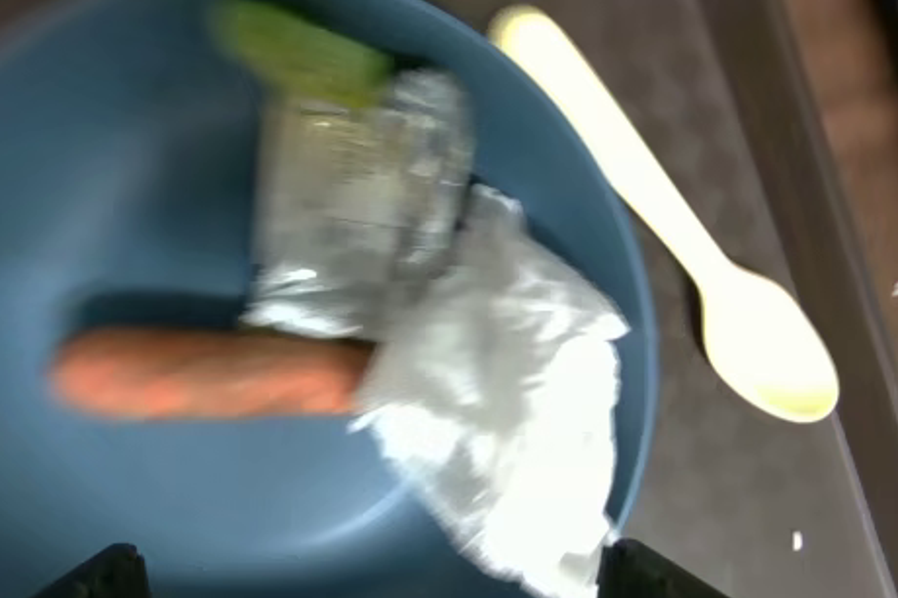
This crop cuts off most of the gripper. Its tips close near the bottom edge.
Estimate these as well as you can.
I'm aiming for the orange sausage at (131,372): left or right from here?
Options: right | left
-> left
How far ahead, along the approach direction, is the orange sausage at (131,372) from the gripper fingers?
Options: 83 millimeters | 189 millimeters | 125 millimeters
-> 83 millimeters
